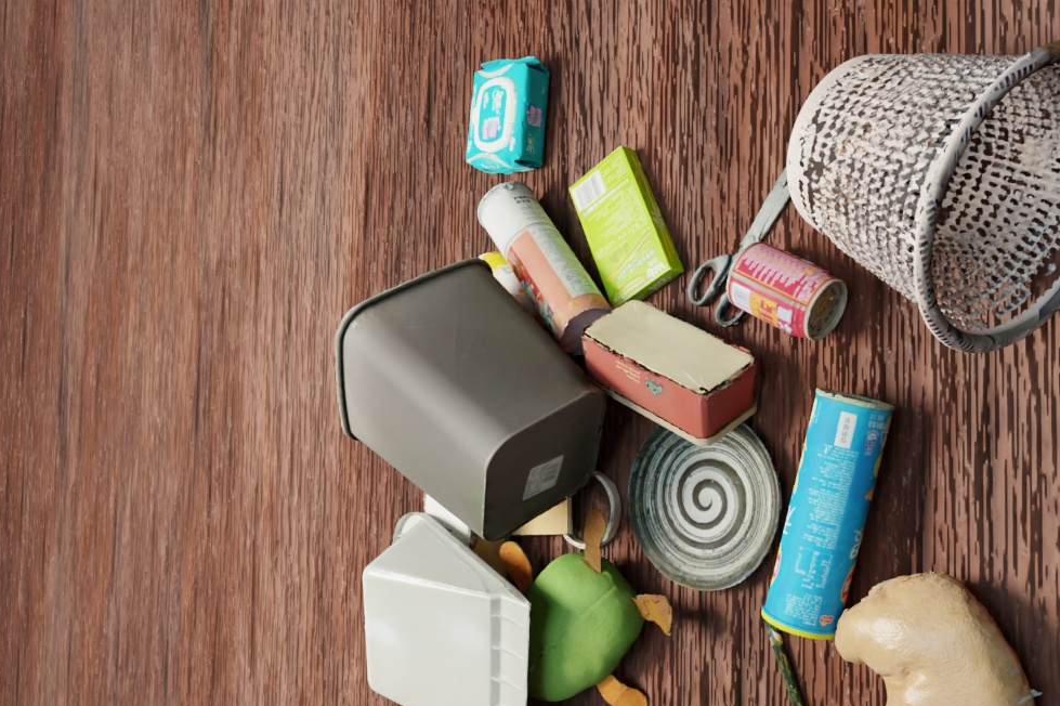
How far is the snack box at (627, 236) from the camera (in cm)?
105.9
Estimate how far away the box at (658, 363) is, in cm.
96.3
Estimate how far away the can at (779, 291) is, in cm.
91.1
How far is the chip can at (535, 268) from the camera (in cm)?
108.5
